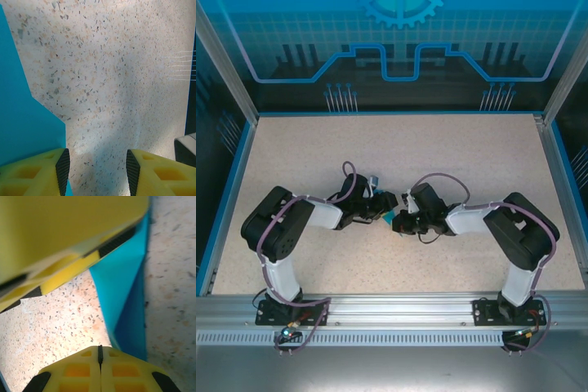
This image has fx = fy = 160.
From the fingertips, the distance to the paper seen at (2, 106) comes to 5.7 centimeters.
